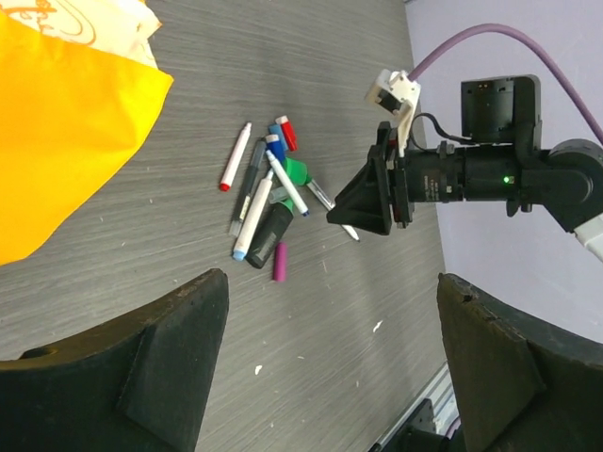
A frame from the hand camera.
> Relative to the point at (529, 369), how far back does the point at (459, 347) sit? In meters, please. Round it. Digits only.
0.04
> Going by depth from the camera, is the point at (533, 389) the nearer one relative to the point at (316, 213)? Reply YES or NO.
YES
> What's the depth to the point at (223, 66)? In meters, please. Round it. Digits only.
0.42
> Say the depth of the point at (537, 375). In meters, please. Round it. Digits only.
0.07
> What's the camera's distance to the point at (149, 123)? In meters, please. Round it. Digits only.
0.30
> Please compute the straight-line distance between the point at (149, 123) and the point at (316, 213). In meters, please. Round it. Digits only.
0.25
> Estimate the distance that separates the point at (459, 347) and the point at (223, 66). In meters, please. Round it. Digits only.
0.39
